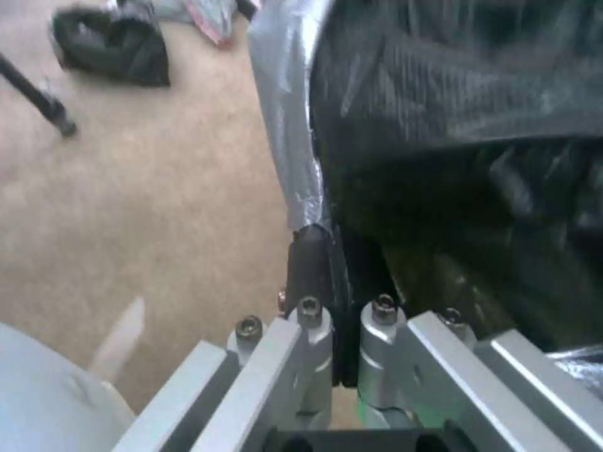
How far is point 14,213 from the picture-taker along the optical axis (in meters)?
0.557

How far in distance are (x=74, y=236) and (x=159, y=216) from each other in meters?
0.143

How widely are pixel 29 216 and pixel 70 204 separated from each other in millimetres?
65

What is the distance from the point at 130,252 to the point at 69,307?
0.107 metres

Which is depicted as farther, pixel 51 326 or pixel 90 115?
pixel 90 115

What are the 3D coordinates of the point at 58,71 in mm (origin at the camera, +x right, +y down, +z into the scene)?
(-638, -306, 790)

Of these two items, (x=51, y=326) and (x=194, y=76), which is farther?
(x=194, y=76)

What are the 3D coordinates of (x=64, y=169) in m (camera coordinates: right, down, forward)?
(-0.491, -0.090, 0.623)

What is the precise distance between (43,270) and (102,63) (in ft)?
1.410

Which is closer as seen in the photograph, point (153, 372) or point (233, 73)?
point (153, 372)

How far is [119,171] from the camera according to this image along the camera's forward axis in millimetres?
635

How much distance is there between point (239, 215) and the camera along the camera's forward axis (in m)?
0.613

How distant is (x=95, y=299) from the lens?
1.603 ft

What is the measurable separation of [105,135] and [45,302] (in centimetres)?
32.4

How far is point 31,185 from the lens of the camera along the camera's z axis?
0.594m

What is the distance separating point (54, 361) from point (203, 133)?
1.792ft

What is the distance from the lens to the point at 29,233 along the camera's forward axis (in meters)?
0.539

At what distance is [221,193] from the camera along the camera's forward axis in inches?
24.99

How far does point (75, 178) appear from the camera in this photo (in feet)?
2.008

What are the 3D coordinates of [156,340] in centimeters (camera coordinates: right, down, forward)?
(-22.5, 13.1, 46.6)

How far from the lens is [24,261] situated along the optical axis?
512 mm
